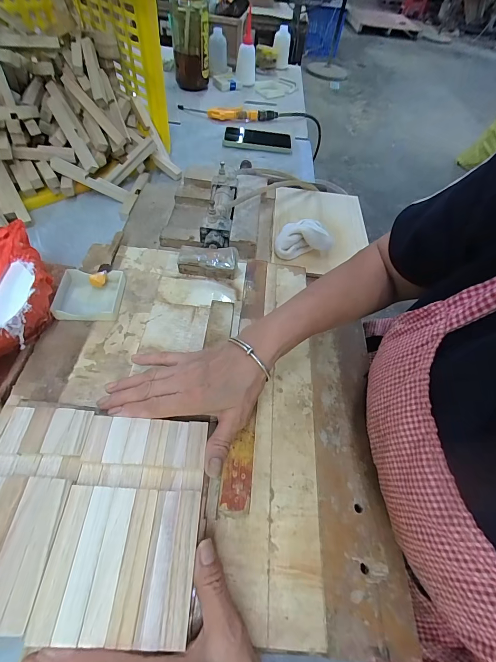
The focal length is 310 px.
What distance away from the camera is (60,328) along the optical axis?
371mm

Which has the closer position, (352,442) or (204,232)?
(352,442)

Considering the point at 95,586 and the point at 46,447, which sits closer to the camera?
the point at 95,586

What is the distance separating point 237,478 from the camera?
284 mm

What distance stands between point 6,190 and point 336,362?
613mm

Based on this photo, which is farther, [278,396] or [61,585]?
[278,396]

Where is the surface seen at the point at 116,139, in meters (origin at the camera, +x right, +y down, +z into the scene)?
(-0.250, -0.364, 0.564)

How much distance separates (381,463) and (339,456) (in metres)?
0.090

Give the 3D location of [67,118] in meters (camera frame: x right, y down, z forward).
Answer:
(-0.329, -0.386, 0.538)

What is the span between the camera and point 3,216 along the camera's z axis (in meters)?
0.497

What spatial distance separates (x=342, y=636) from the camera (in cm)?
26.6

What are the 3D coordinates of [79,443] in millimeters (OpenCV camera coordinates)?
(-150, 100, 270)

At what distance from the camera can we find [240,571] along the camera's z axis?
263 millimetres

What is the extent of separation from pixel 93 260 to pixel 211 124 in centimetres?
56.3

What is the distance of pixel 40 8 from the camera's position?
22.49 inches

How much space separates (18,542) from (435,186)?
2.591 m

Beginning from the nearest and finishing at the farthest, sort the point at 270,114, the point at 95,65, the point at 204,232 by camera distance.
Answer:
1. the point at 204,232
2. the point at 95,65
3. the point at 270,114

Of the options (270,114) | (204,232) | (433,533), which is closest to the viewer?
(433,533)

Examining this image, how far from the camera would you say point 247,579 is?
0.855 ft

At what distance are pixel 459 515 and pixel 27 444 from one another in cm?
33.0

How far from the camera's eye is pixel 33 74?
55.9cm

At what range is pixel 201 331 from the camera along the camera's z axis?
38.5cm

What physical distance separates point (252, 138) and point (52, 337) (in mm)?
654
